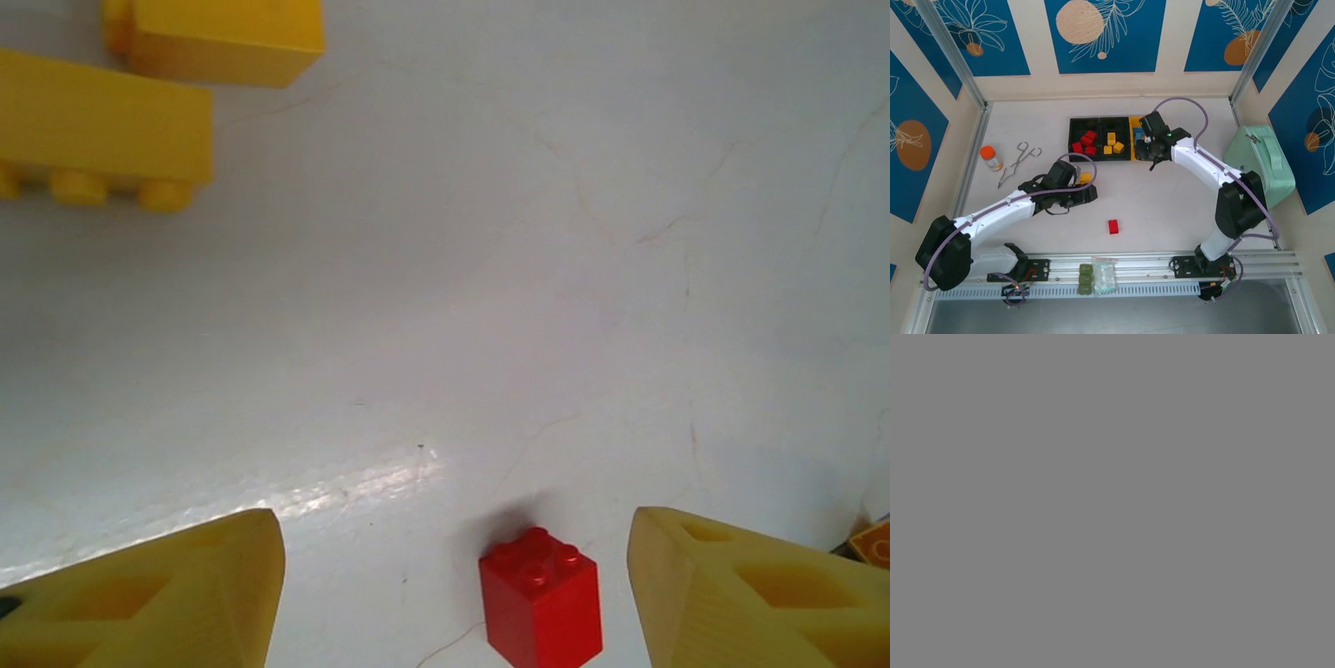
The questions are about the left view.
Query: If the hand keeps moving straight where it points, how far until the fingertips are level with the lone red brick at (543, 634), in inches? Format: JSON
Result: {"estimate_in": 2.1}
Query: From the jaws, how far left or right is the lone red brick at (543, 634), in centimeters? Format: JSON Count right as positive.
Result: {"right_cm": 3.1}
